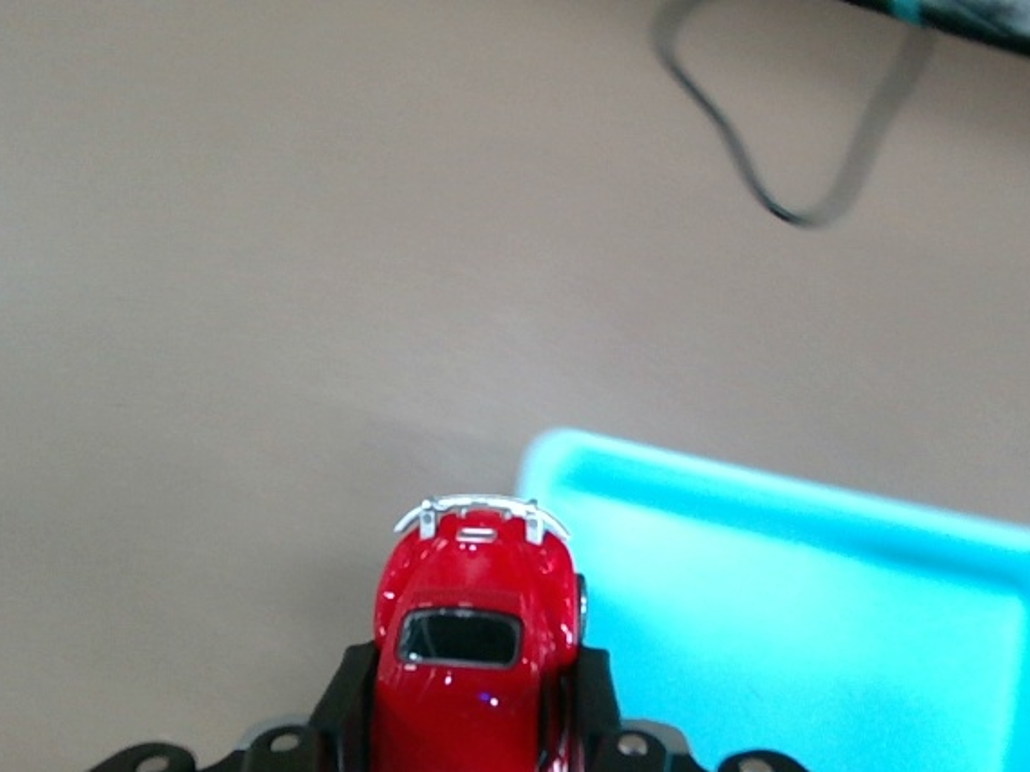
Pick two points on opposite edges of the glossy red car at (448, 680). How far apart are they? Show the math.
Physical size ≈ 3.9 cm
Edge pixels: (378, 679), (568, 683)
Size in pixels = √((568 − 378)² + (683 − 679)²) = 190 px
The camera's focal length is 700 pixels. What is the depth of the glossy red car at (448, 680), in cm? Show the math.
Distance from the camera = focal length × physical size / size in pixels = 700 × 3.9 / 190 = 14.4 cm
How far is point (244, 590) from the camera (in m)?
0.329
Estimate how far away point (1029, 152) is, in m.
0.345
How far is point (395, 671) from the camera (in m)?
0.135
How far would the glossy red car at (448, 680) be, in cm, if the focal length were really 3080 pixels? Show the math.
Distance from the camera = focal length × physical size / size in pixels = 3080 × 3.9 / 190 = 63.2 cm
